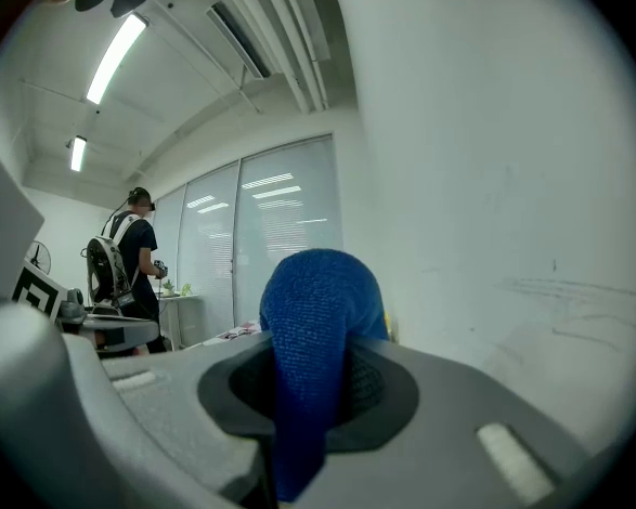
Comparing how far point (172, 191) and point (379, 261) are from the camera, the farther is point (172, 191).
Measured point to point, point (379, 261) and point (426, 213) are 0.9 m apart.
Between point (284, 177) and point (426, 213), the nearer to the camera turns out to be point (426, 213).
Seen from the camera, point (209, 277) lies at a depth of 1.6 m.
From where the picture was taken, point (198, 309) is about 1.6 m away.
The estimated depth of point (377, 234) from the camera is 1.2 m.
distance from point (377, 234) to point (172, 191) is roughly 3.2 m
